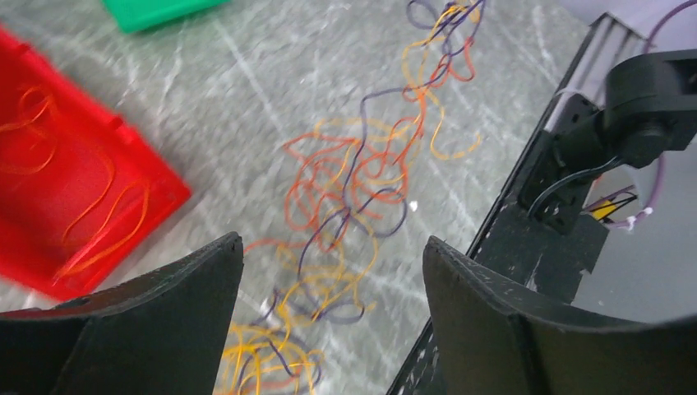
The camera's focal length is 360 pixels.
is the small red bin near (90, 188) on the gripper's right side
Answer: no
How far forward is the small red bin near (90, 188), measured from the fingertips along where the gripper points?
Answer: The small red bin near (90, 188) is 11.7 cm ahead.
